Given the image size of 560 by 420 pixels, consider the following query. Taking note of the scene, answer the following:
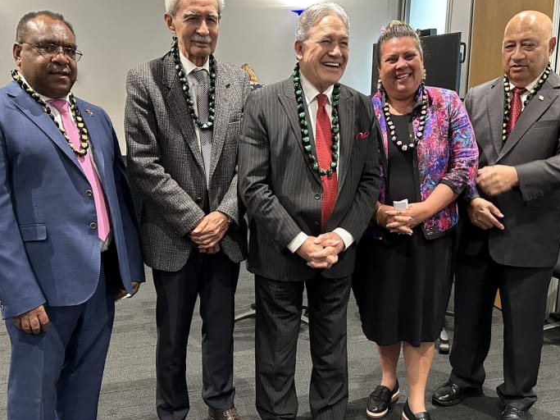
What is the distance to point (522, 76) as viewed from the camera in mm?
2235

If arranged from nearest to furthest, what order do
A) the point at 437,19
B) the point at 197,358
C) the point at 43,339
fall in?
1. the point at 43,339
2. the point at 197,358
3. the point at 437,19

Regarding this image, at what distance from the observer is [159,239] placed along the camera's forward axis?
79.7 inches

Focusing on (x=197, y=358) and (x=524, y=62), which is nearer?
(x=524, y=62)

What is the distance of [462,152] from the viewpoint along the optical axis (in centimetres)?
212

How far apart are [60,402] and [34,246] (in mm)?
644

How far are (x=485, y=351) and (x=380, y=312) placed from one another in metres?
0.71

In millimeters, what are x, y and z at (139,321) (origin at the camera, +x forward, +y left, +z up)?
(3669, 968, -765)

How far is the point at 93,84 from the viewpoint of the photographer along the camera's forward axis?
6100 mm

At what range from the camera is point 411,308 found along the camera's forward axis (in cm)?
222

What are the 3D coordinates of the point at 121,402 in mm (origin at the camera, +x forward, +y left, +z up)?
(2645, 782, -948)

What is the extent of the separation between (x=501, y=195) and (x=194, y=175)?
1.32 metres

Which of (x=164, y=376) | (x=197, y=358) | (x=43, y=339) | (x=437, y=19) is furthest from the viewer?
(x=437, y=19)

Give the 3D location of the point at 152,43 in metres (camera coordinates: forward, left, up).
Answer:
(6.14, 1.51, 1.97)

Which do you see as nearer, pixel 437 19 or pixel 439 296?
pixel 439 296

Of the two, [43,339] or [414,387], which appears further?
[414,387]

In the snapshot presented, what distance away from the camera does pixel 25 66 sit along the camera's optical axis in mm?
1634

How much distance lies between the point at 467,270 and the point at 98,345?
163 centimetres

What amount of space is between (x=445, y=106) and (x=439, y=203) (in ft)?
1.33

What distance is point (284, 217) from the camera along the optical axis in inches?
75.1

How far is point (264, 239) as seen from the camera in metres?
2.01

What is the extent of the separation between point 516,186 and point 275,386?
4.28 ft

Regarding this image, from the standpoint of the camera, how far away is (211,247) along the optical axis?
2.01 m
